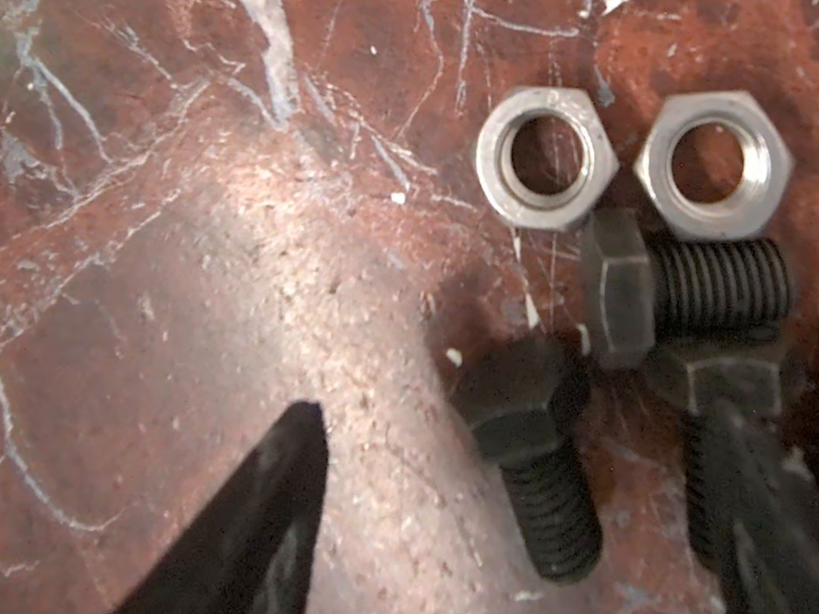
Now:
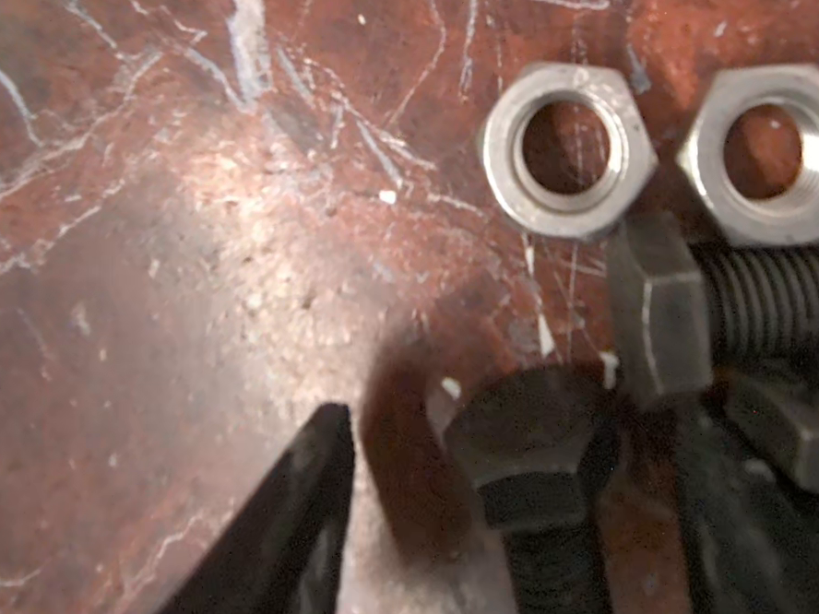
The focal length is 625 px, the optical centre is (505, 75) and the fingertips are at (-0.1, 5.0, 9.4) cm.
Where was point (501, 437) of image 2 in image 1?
[492, 390]
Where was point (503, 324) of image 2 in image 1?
[496, 302]
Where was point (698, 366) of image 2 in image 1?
[644, 331]
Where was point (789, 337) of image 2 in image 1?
[723, 314]
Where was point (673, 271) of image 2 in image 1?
[627, 254]
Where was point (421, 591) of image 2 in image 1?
[433, 527]
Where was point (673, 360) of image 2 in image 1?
[624, 326]
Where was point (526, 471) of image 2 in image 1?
[509, 412]
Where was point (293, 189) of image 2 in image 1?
[320, 193]
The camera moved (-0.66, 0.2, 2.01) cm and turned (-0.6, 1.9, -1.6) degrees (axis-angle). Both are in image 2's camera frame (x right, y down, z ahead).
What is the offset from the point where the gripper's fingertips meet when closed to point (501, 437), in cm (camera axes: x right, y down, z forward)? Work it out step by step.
Same point in image 1: (492, 390)
Lens distortion: small
Corrected for the turn = (492, 390) rotated by (0.6, -1.9, 1.6) degrees = (463, 382)
Disparity in y = 382 - 437 = -55 px
Pixels from centre = 382 - 75 = 307 px
Depth = (focal length · move down - pixels from centre · move ahead) / disparity = (625 · 0.2 - 307 · 2.01) / (-55) = (125 - 617.07) / (-55) = -492.07 / (-55) = 8.9 cm
Right of the camera ≈ 0.0 cm
Down from the camera ≈ 4.9 cm
Offset = (right, down, depth) - fingertips = (0.0, 4.9, 8.9) - (-0.1, 5.0, 9.4) = (0.1, -0.1, -0.5) cm
Would the fingertips close on that exact spot? yes
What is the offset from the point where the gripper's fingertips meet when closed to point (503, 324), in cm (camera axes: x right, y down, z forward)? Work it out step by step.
Same point in image 1: (496, 302)
Lens distortion: small
Corrected for the turn = (496, 302) rotated by (0.6, -1.9, 1.6) degrees = (469, 294)
Disparity in x = 469 - 503 = -34 px
Pixels from centre = 469 - 505 = -36 px
Depth = (focal length · move right - pixels from centre · move ahead) / disparity = (625 · (-0.66) - (-36) · 2.01) / (-34) = (-412.5 - (-72.36)) / (-34) = -340.14 / (-34) = 10.0 cm
Right of the camera ≈ 0.0 cm
Down from the camera ≈ 3.7 cm
Offset = (right, down, depth) - fingertips = (0.0, 3.7, 10.0) - (-0.1, 5.0, 9.4) = (0.1, -1.3, 0.6) cm
Would the fingertips close on that exact spot? maybe
